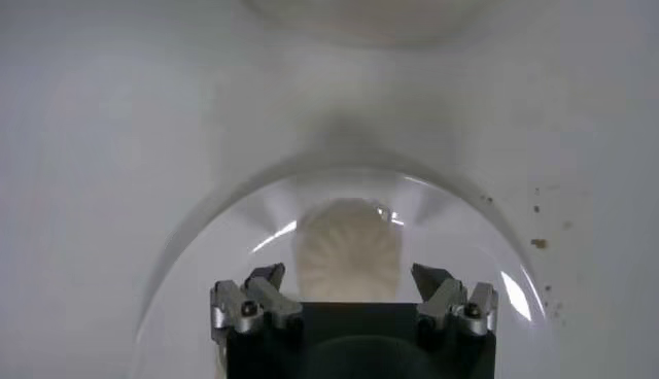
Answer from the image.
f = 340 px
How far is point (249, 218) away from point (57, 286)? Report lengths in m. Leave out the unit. 0.153
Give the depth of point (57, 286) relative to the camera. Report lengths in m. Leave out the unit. 0.254
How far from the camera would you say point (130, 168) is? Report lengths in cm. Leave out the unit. 26.8
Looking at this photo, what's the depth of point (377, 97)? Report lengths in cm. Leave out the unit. 29.3
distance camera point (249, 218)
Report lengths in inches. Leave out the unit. 10.2
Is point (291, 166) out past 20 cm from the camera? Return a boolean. true
